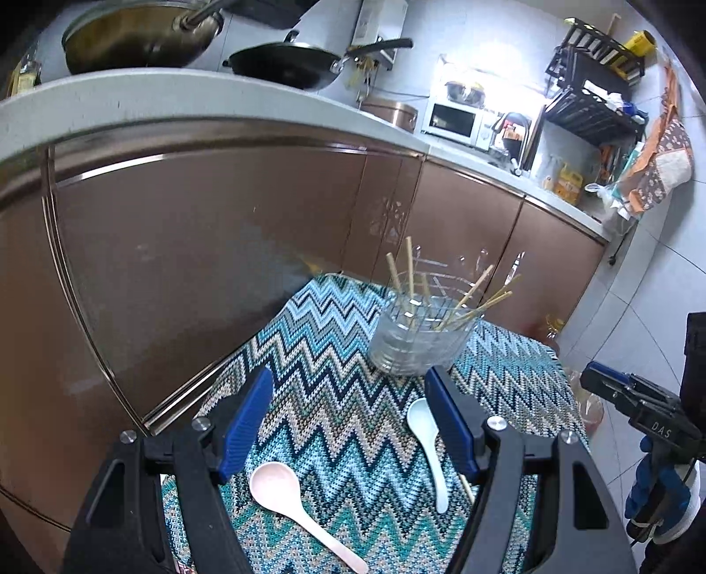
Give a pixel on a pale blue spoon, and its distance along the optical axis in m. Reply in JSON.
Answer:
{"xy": [426, 446], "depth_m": 0.282}

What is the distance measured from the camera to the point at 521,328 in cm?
109.9

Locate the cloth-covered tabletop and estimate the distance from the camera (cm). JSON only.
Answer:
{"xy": [336, 336], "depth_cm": 43.0}

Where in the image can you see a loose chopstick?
(467, 488)

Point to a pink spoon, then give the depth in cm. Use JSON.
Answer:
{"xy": [283, 490], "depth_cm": 20.6}

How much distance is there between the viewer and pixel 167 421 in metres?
0.29

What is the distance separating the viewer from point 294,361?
0.37 m

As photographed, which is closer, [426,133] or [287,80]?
[287,80]

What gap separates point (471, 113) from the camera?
1.19m

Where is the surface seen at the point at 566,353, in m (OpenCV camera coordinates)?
(0.959, 0.243, 0.890)

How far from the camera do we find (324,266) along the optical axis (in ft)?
1.95

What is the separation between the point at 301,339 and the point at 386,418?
17.2 centimetres

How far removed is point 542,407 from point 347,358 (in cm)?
35.9

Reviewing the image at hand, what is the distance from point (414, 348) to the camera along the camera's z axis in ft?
1.14

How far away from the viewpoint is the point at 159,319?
248 millimetres

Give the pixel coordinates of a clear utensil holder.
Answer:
[419, 340]

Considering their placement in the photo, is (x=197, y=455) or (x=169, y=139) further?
(x=169, y=139)

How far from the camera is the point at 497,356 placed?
0.46 metres

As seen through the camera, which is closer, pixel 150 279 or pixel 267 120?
pixel 150 279

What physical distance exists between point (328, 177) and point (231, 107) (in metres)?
0.26

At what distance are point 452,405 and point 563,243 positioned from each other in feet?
3.90

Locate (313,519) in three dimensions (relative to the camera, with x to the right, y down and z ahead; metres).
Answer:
(-0.034, 0.214, 0.195)
